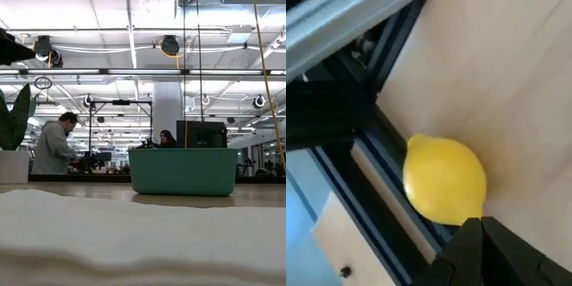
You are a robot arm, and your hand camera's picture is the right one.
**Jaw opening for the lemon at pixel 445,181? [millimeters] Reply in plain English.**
Width-wise, the lemon at pixel 445,181 comes in at 46 mm.

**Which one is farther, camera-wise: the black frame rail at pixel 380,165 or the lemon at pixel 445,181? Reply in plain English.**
Depth comparison of the black frame rail at pixel 380,165 and the lemon at pixel 445,181: the farther is the black frame rail.

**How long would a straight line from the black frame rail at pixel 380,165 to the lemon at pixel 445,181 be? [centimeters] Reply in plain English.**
The straight-line distance between the black frame rail at pixel 380,165 and the lemon at pixel 445,181 is 6.8 cm.

